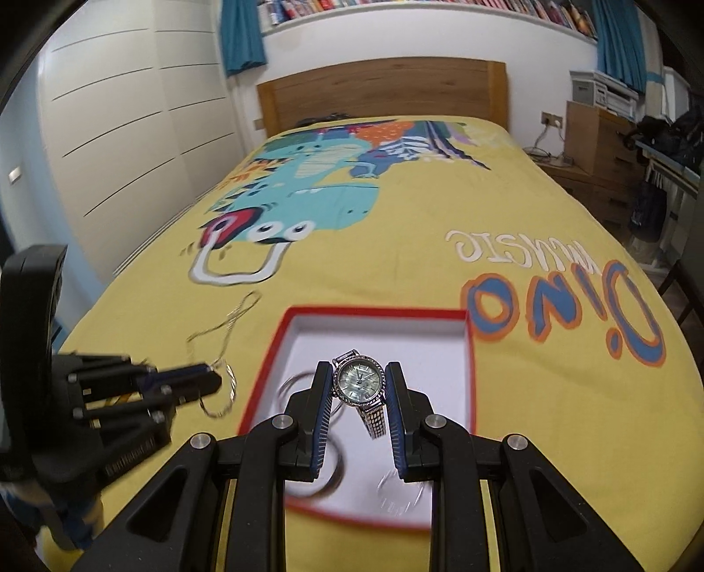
Q1. Estimate the true distance between the spot at [452, 324] and the spot at [224, 249].
A1. Best guess: 48.1 centimetres.

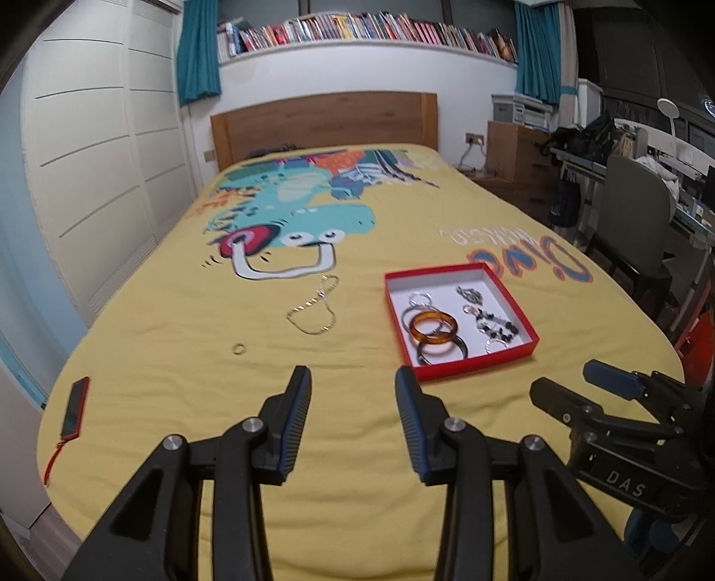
Q2. Estimate the true distance between the spot at [441, 83] and the spot at [225, 97].
A2. Best guess: 152.7 centimetres.

